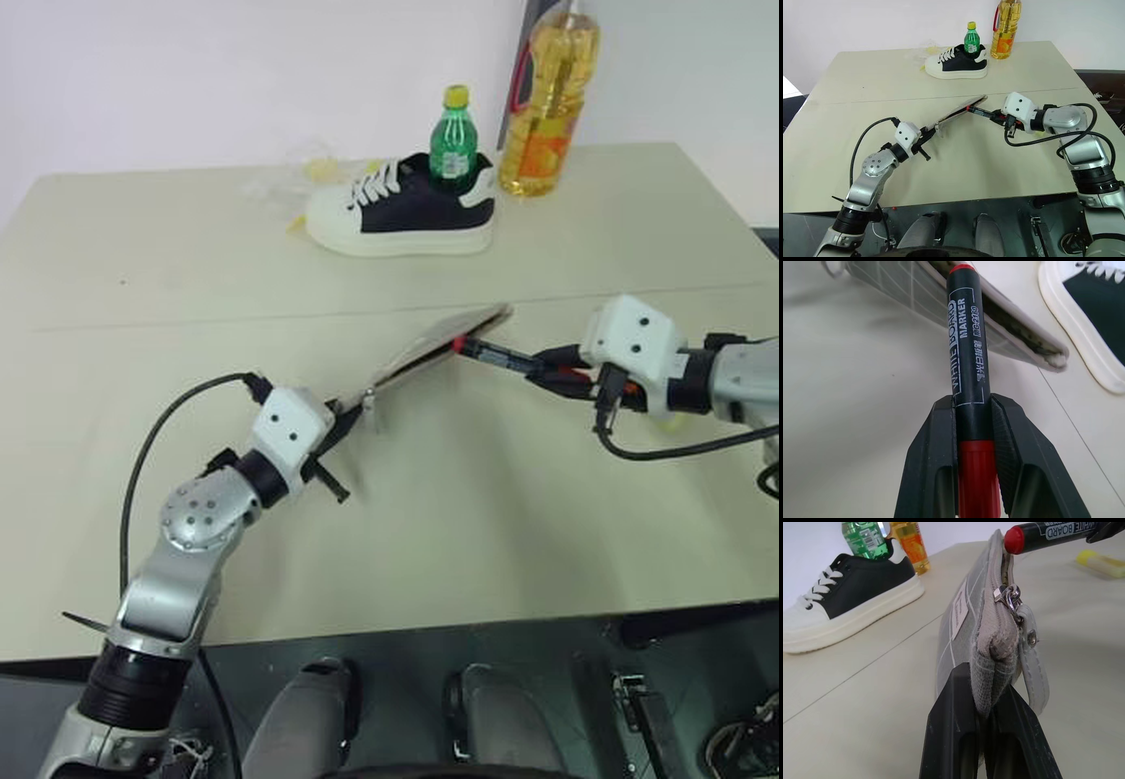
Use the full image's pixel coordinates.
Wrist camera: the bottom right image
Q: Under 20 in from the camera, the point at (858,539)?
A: Yes
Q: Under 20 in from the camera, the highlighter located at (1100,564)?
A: Yes
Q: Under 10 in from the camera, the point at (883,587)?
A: No
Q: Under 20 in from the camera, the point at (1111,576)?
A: Yes
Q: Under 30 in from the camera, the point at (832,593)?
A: Yes
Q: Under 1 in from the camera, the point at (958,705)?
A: No
